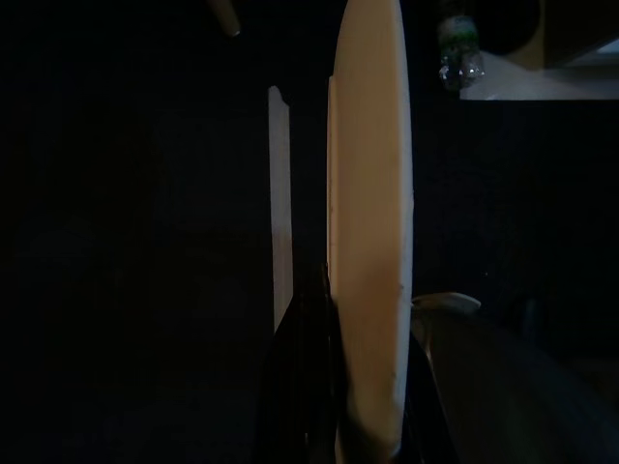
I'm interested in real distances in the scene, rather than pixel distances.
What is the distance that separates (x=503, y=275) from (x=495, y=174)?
15.4cm

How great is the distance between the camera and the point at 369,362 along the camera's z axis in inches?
2.50

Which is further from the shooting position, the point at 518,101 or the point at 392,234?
the point at 518,101

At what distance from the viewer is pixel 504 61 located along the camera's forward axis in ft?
1.892

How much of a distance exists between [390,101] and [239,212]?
519 millimetres

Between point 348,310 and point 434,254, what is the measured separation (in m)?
0.542

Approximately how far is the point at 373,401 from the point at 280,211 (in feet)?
1.674

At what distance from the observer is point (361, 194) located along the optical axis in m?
0.071

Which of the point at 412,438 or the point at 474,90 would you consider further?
the point at 474,90

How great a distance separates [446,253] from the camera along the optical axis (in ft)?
1.917

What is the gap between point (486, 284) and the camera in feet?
1.937

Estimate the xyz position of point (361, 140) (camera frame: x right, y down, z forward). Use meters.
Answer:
(0.009, -0.016, 0.073)

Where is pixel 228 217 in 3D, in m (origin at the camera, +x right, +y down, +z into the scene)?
(-0.121, -0.016, 0.569)

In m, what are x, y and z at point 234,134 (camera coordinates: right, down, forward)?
(-0.113, -0.136, 0.569)

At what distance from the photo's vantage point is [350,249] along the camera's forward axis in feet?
0.243

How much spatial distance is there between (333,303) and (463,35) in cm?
57.6

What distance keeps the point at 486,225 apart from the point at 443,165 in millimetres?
111

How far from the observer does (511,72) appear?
1.901ft

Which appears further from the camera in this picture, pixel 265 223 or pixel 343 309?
pixel 265 223

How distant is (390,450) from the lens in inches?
2.49

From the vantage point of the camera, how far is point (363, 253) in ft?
0.224
